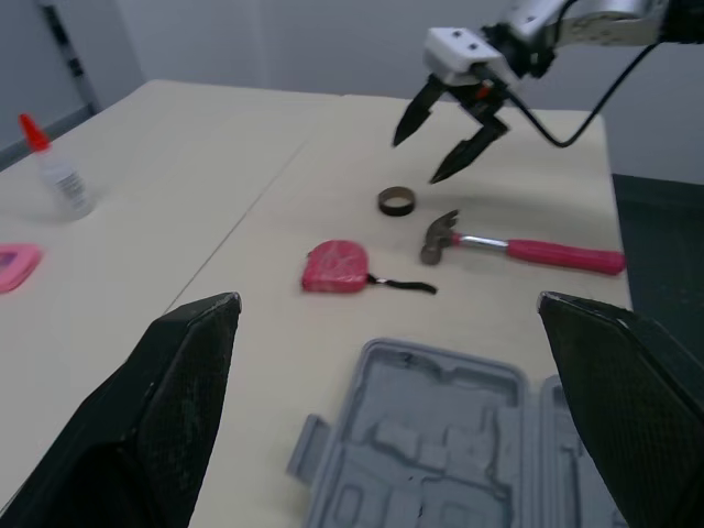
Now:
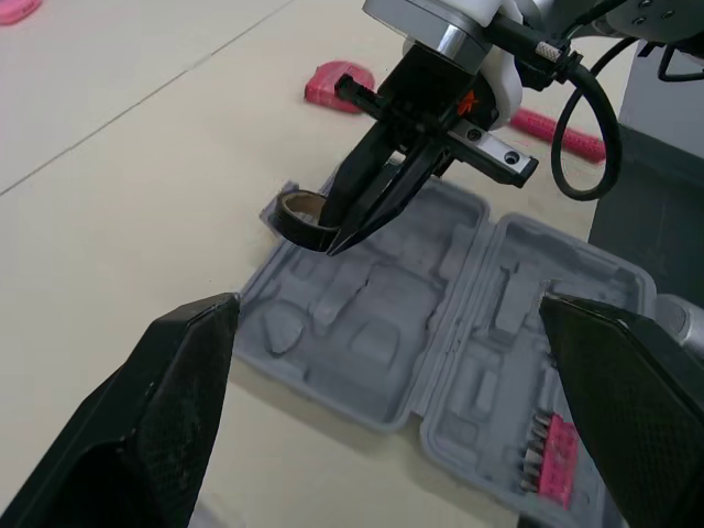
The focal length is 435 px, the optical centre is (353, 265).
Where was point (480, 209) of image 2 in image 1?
[516, 380]
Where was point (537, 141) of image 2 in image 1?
[547, 268]
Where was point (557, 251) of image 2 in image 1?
hidden
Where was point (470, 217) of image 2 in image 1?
[508, 391]
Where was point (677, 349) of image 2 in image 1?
on the gripper
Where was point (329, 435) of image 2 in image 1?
out of view
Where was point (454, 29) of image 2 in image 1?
moved
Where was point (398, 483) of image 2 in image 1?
out of view
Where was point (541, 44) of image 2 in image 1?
moved
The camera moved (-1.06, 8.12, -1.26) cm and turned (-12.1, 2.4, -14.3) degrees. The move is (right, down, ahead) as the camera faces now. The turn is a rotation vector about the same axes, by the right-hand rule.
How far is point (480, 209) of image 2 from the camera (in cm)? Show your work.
Same point in image 1: (516, 380)
Lens distortion: small
Corrected for the turn = (516, 380) rotated by (12.1, -2.4, 14.3) degrees = (469, 318)
Disparity in y = 318 - 209 = 109 px
Pixels from centre = 318 - 265 = 53 px
Depth = (focal length * move down - pixels from centre * move ahead) / disparity = (435 * 8.12 - 53 * (-1.26)) / 109 = (3532.2 - (-66.78)) / 109 = 3598.98 / 109 = 33.0 cm
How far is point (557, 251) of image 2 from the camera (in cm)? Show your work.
Same point in image 1: hidden, so can't triangulate
Depth by eye ≈ 32.6 cm
